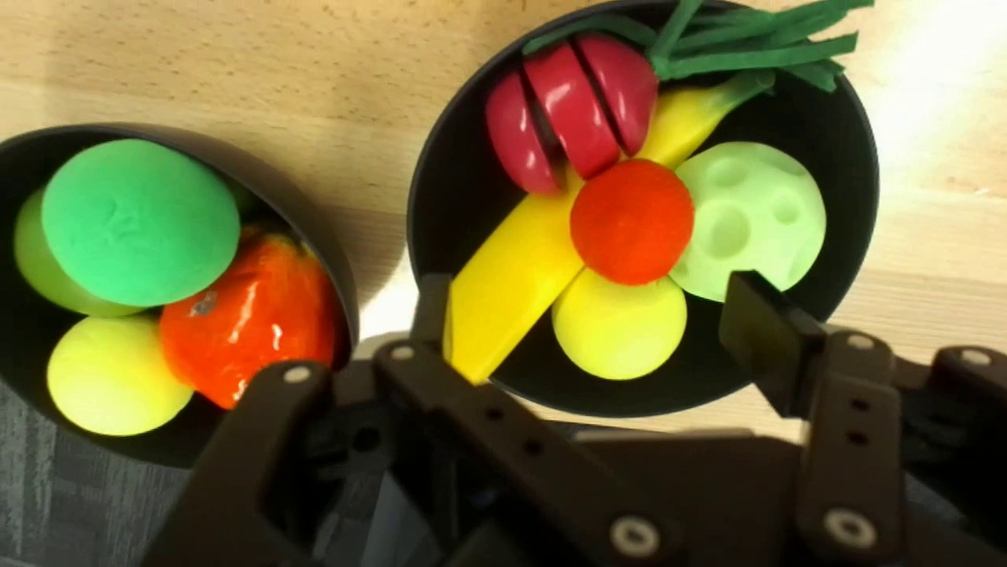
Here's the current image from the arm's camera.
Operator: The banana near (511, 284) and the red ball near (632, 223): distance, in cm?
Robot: My estimate is 5.5 cm.
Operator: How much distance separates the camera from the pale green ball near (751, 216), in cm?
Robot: About 21.8 cm from the camera.
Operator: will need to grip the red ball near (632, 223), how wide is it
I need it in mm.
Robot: Approximately 44 mm.
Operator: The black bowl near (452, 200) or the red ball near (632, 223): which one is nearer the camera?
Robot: The red ball is closer.
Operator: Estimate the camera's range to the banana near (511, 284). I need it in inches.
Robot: Looks like 9.1 in.
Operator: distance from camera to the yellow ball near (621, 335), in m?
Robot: 0.254 m or so.
